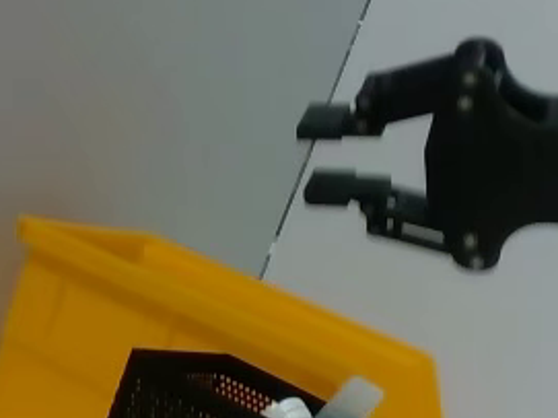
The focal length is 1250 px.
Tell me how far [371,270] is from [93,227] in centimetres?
25.5

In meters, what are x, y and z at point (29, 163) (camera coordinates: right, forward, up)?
(-0.131, 0.653, 0.024)

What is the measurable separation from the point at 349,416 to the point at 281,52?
1.348 ft

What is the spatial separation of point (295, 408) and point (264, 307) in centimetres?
26.1

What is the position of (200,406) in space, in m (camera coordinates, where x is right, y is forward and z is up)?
(-0.027, 0.437, -0.070)

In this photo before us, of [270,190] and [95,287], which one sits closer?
[95,287]

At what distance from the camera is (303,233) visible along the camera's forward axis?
921 mm

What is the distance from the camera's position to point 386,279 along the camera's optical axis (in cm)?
90.3

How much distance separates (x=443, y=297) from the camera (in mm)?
891

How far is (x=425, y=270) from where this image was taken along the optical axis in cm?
89.5

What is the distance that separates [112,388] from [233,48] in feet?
0.923

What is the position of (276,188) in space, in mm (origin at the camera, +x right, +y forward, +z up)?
(-1, 899, 15)

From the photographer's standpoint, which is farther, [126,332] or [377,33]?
[377,33]

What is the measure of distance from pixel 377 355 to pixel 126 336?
153mm

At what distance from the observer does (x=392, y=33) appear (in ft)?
2.982

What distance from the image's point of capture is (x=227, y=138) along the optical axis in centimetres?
81.8

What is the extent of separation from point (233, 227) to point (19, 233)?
286mm

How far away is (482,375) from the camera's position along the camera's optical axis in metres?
0.880

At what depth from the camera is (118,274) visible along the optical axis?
573 millimetres

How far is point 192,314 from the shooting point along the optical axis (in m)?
0.561
